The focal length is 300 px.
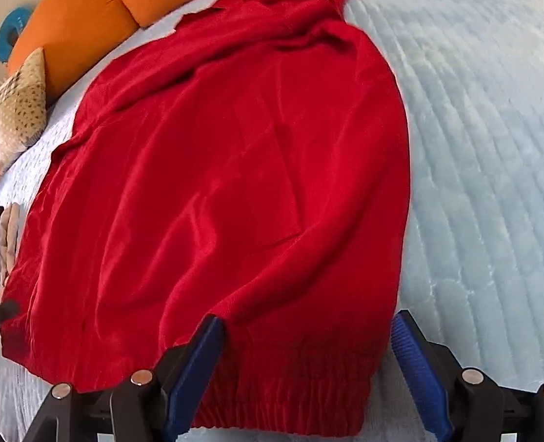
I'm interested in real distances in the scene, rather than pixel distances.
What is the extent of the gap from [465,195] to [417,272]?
0.188 ft

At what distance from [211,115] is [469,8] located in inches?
13.24

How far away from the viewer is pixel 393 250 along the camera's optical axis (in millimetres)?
139

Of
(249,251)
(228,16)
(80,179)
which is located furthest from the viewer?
(228,16)

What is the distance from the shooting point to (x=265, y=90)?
24.1cm

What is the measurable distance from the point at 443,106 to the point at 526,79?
0.10 m

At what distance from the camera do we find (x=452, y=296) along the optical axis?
0.426 ft

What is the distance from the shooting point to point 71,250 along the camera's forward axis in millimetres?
258

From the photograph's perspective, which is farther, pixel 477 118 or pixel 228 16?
pixel 228 16

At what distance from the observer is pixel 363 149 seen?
161mm

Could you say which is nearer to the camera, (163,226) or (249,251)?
(249,251)

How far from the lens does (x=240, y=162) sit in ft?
0.67

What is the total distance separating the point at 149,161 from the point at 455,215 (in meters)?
0.23

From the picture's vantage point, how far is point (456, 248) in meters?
0.14

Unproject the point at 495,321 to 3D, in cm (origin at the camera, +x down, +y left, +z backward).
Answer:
(5.0, -11.1, -11.3)

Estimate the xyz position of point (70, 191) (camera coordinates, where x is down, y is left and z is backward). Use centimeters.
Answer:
(-3.7, 23.6, -29.3)

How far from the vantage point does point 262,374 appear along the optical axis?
11.6cm

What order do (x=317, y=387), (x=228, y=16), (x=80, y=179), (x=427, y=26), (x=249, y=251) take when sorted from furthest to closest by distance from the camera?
(x=228, y=16) > (x=80, y=179) > (x=427, y=26) > (x=249, y=251) > (x=317, y=387)

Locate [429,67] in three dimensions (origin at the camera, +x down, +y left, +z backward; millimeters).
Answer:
(-137, -131, -211)

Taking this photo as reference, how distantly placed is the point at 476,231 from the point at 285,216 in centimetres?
10.9

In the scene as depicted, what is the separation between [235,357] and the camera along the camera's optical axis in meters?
0.12

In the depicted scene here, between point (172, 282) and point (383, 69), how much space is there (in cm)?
21.6

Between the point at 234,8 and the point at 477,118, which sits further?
the point at 234,8
